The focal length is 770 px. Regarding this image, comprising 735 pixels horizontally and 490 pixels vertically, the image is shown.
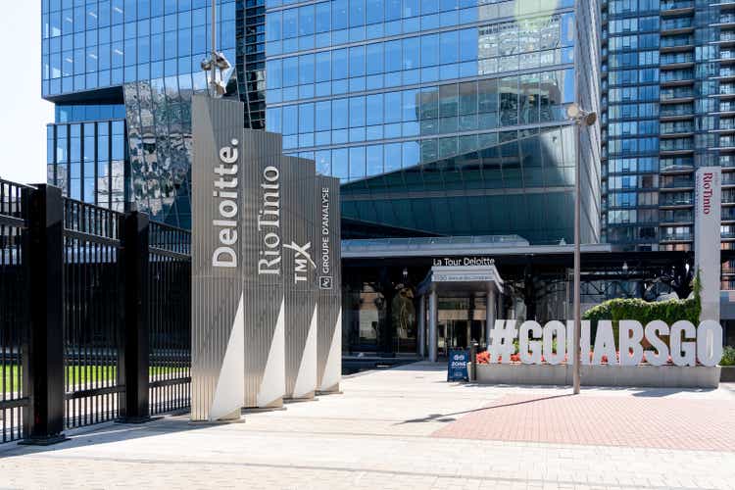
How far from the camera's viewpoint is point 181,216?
59.2 m

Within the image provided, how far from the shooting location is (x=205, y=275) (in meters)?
16.2

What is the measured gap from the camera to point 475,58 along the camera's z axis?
46.4 metres

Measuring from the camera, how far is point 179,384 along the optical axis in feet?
60.0

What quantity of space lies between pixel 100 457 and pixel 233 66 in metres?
48.3

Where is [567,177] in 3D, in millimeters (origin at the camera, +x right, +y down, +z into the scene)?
(11956, -4005, 45938)

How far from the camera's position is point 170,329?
699 inches

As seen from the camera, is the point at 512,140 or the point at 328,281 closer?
the point at 328,281

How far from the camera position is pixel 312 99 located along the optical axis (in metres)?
51.9

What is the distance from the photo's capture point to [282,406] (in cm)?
1916

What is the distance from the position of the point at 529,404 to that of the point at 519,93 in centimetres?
2790

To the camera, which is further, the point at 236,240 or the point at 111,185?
the point at 111,185

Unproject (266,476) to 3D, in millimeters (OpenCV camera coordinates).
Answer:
(-1371, 3132, 10406)

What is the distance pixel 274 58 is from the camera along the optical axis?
5375 centimetres

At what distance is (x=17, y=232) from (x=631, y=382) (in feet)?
68.1

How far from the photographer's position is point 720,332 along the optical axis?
26.3 m

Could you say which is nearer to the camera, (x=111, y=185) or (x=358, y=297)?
(x=358, y=297)

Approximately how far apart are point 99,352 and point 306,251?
27.2 ft

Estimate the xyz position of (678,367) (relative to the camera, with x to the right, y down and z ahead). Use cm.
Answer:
(1068, 422, 2642)

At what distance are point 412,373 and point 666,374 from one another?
11.0 metres

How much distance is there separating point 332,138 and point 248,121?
768 cm

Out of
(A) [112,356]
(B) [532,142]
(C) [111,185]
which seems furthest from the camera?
(C) [111,185]

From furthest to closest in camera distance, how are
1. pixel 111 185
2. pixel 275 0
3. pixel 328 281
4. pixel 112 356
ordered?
1. pixel 111 185
2. pixel 275 0
3. pixel 328 281
4. pixel 112 356
